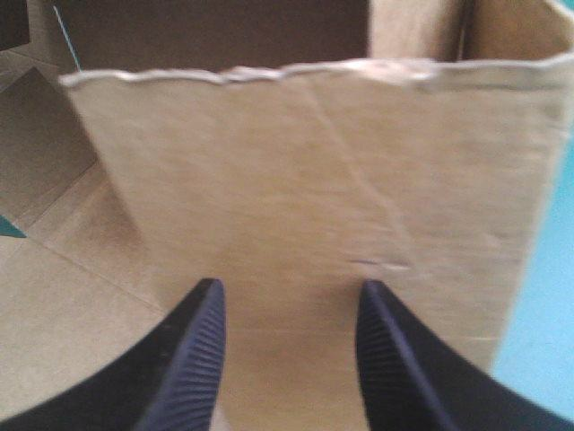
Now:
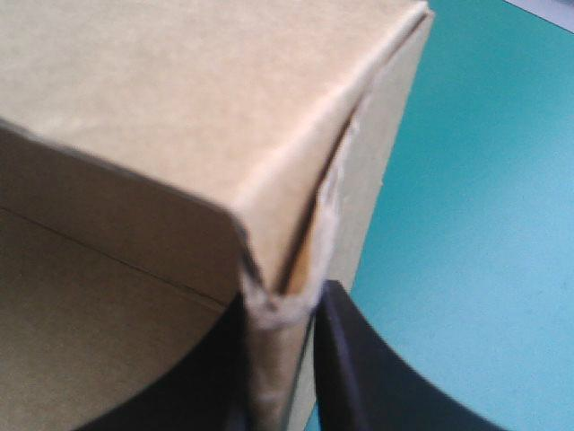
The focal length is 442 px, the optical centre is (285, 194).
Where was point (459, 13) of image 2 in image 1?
out of view
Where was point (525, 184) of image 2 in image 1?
out of view
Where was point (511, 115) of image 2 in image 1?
out of view
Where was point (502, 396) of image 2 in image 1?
out of view
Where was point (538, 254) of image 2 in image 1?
out of view
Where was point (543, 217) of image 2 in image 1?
out of view
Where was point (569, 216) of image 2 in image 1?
out of view
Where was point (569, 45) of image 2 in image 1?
out of view
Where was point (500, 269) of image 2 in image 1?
out of view
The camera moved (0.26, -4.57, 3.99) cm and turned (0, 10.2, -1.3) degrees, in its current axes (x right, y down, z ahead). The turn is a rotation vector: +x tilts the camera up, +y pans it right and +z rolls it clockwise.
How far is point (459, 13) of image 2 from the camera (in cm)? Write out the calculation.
In image 1: out of view, so can't triangulate
Depth: about 40.4 cm
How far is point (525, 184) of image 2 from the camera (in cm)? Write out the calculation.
In image 1: out of view, so can't triangulate
Depth: about 29.6 cm
